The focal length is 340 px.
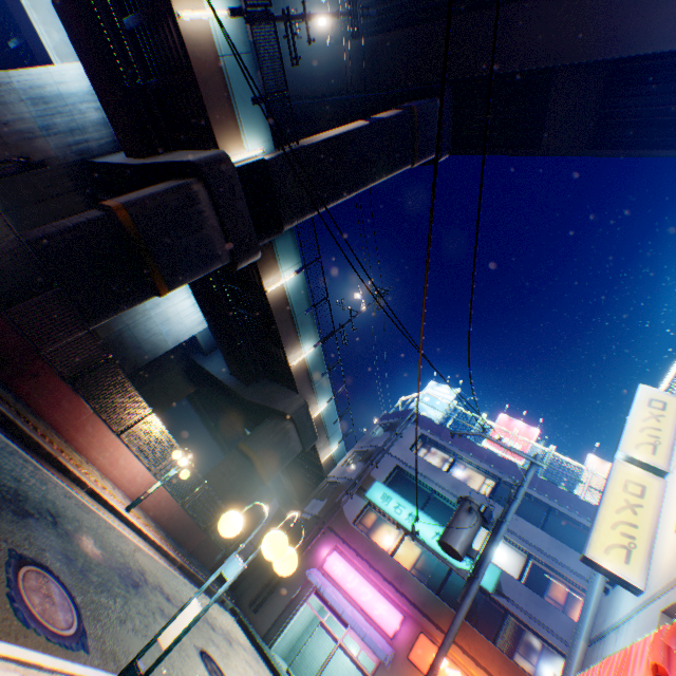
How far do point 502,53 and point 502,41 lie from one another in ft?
1.54

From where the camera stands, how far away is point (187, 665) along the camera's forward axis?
663 centimetres

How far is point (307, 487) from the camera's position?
32.6 meters

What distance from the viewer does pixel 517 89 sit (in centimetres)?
1894

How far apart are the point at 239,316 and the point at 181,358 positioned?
994 centimetres

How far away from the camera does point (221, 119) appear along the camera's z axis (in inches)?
491

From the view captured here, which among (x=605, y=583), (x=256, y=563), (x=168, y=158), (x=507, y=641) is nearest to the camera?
(x=605, y=583)

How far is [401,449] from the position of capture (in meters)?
22.9

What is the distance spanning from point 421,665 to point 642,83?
28340 mm

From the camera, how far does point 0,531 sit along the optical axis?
4406 mm

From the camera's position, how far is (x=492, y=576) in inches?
656

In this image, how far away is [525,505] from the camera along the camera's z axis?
64.4 feet

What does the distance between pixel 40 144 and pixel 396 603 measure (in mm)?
27631

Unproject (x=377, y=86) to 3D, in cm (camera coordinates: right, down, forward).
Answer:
(263, -1672, 2244)

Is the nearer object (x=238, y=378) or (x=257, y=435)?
(x=257, y=435)

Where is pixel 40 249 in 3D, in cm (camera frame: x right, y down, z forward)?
(-831, -246, 945)

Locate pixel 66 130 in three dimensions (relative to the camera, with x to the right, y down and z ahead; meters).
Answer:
(-12.79, -9.76, 15.89)

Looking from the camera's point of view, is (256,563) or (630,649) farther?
(256,563)

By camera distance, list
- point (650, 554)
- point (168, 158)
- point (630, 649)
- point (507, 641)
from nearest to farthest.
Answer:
point (630, 649), point (650, 554), point (168, 158), point (507, 641)

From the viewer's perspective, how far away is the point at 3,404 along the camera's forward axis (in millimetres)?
7434

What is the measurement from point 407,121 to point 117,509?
873 inches

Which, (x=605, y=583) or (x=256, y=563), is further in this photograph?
(x=256, y=563)

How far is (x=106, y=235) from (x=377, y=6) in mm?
22948
